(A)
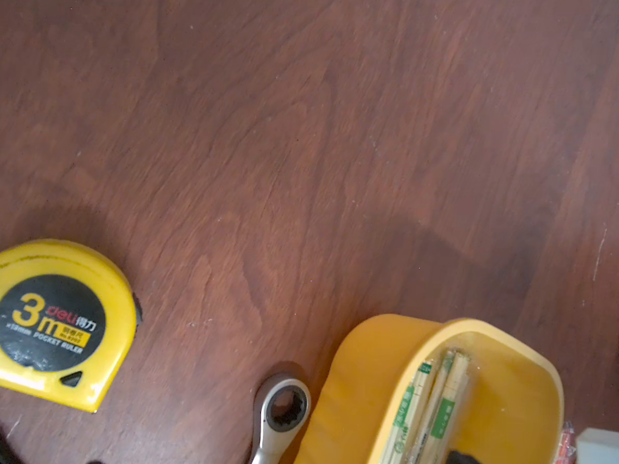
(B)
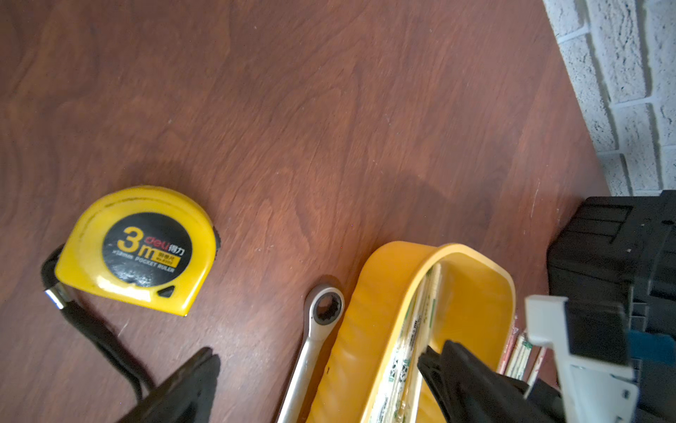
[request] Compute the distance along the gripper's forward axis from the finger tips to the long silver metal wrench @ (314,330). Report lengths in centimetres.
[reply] 6.5
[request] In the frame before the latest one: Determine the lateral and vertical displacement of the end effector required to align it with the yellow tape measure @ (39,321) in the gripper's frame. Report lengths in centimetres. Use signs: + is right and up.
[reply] (-8.8, 1.4)
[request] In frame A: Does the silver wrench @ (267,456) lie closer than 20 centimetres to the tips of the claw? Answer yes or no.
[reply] yes
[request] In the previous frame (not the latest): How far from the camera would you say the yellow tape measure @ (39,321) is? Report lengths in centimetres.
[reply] 12.6
